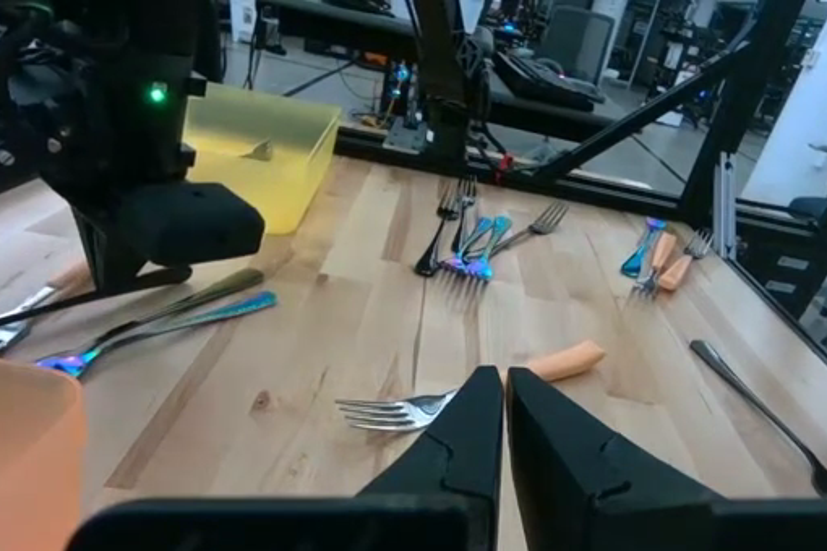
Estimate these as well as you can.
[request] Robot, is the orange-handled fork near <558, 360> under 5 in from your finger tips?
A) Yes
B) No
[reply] B
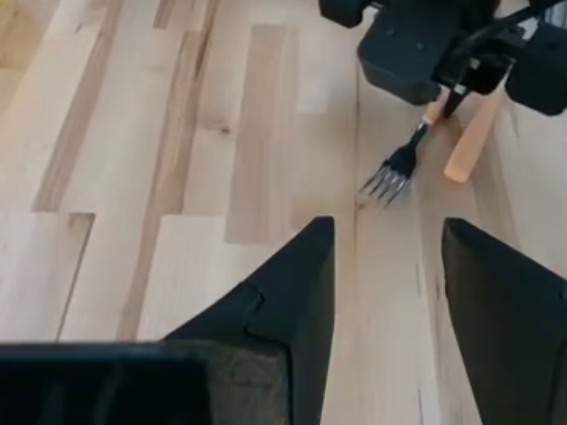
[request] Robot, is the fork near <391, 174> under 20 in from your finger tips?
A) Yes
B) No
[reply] A
